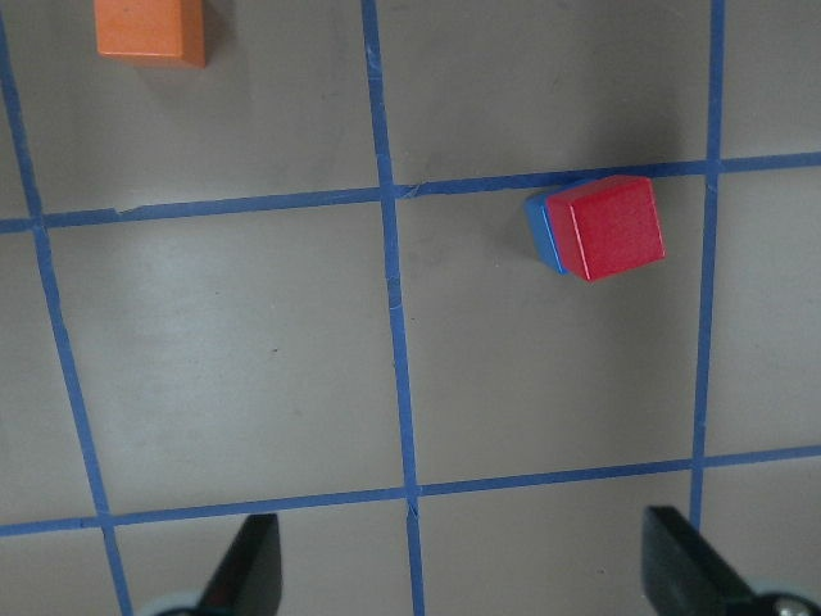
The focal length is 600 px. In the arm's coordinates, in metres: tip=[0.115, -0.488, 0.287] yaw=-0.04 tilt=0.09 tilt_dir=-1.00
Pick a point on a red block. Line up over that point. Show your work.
Red block: at (606, 218)
Spot straight below the gripper: (410, 314)
Error right in the picture ≈ 0.109 m
Error up in the picture ≈ 0.071 m
Picture right, in the arm's axes = (cos(yaw), sin(yaw)) = (cos(-0.04), sin(-0.04)) = (0.999, -0.040)
Picture up, in the arm's axes = (-sin(yaw), cos(yaw)) = (0.040, 0.999)
Move = error right × picture right + error up × picture up = 0.109 × (0.999, -0.040) + 0.071 × (0.040, 0.999) = (0.112, 0.067) m
Target = tip + move = (0.115, -0.488) + (0.112, 0.067) = (0.227, -0.421) m
Distance to move = √(0.112² + 0.067²) = 0.131 m
Lined up before the move (within 0.02 m)? 0.131 ≥ 0.02, so no
